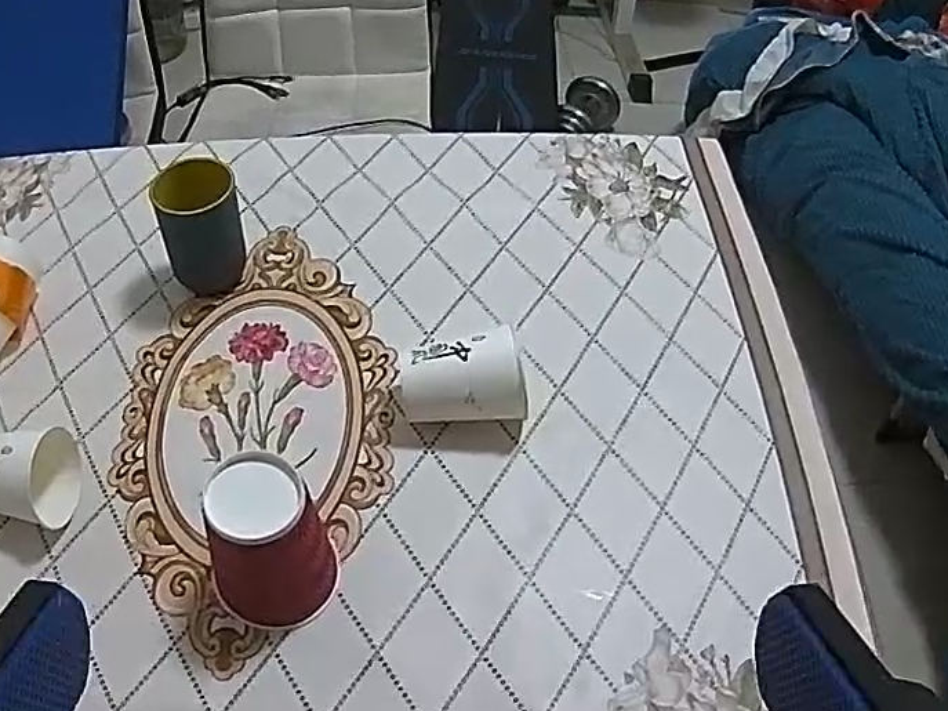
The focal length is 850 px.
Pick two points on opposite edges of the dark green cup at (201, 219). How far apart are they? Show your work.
True span ≈ 12.4 cm
Edges: (181, 158), (226, 293)
Apparent span = √((226 − 181)² + (293 − 158)²) = 142 px
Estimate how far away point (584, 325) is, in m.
0.719
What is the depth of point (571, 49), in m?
2.342
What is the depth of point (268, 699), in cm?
51.6
